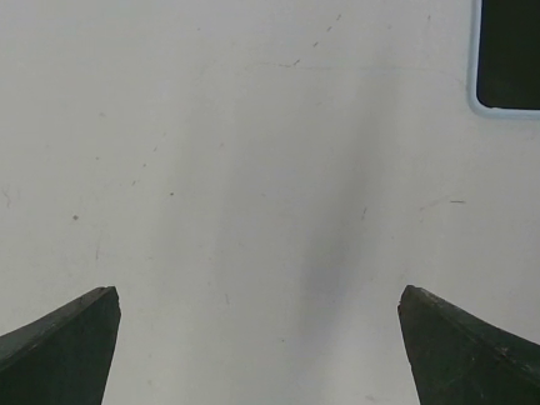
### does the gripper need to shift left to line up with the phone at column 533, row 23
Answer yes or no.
No

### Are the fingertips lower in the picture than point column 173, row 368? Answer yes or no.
No

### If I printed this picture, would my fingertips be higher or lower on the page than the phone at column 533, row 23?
Lower

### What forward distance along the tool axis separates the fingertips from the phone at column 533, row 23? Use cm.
24.1 cm

